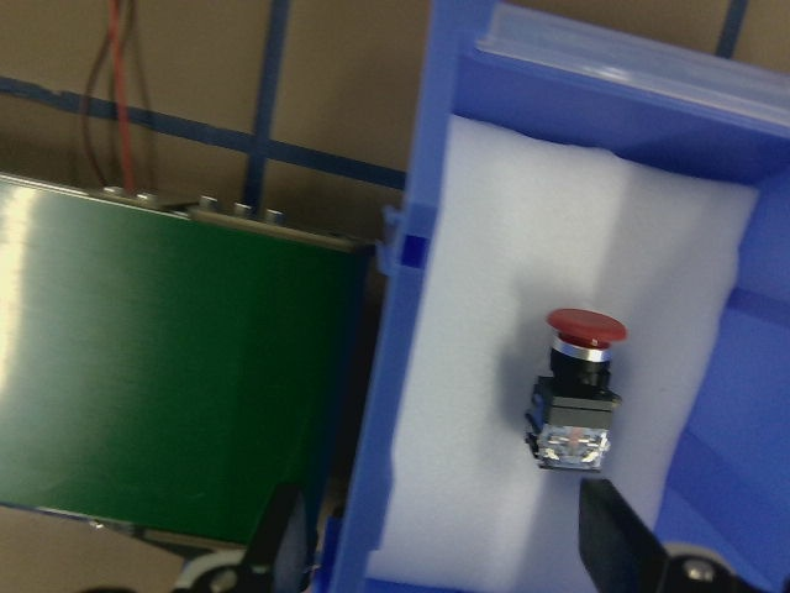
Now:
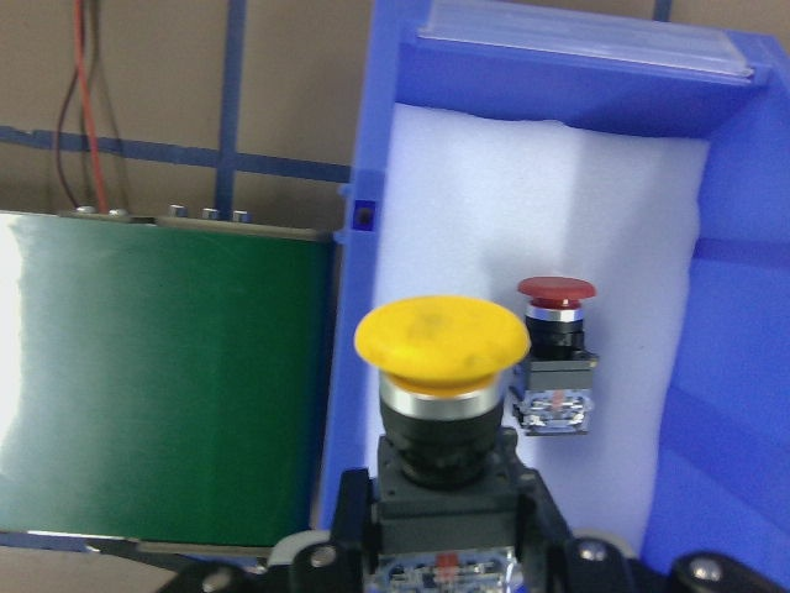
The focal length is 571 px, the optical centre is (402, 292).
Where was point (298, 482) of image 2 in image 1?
[303, 493]
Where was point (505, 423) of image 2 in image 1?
[520, 449]
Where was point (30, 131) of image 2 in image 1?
[57, 91]
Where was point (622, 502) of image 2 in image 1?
hidden
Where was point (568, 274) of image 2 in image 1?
[598, 309]
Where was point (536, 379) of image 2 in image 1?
[556, 414]
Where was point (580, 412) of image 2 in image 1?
[596, 450]
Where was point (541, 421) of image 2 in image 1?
[555, 455]
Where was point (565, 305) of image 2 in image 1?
[594, 345]
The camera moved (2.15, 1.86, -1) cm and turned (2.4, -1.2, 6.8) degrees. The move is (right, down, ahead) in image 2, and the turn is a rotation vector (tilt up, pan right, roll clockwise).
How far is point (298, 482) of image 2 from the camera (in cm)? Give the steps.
In image 1: (303, 493)
Lens distortion: small
Without the rotation = (303, 493) rotated by (-2.4, 1.2, -6.8) degrees = (340, 529)
Disparity in y = 529 - 482 = 47 px
Pixels from centre = 529 - 292 = 237 px
Depth = (focal length * move down - pixels from centre * move ahead) / disparity = (571 * 1.86 - 237 * (-1)) / 47 = (1062.06 - (-237)) / 47 = 1299.06 / 47 = 27.6 cm
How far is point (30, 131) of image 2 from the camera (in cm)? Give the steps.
In image 1: (57, 91)
Lens distortion: small
Without the rotation = (57, 91) rotated by (-2.4, 1.2, -6.8) degrees = (58, 160)
Disparity in y = 160 - 131 = 29 px
Pixels from centre = 160 - 292 = -132 px
Depth = (focal length * move down - pixels from centre * move ahead) / disparity = (571 * 1.86 - (-132) * (-1)) / 29 = (1062.06 - 132) / 29 = 930.06 / 29 = 32.1 cm
